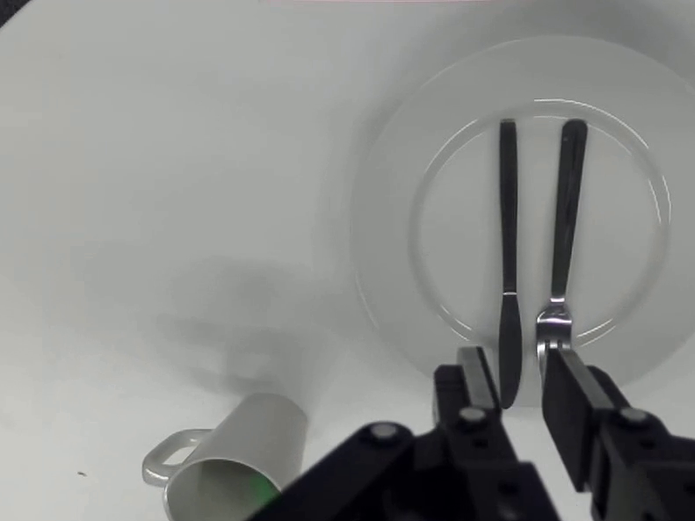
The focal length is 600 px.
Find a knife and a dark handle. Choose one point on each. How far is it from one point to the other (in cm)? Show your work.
Knife: at (510, 354), depth ~ 44.6 cm
Dark handle: at (573, 137), depth ~ 39.1 cm
Gap in the image plane ~ 14.8 cm
Depth gap = 44.6 - 39.1 = 5.5 cm
Total distance = sqrt(gap in the image plane**2 + depth gap**2) = sqrt(14.8**2 + 5.5**2) = 15.8 cm
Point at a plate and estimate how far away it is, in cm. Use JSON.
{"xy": [659, 194], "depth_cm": 40.0}
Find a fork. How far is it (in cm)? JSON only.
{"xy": [553, 319], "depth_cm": 43.5}
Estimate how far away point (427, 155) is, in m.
0.40
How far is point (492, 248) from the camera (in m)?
0.42
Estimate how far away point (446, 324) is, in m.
0.44
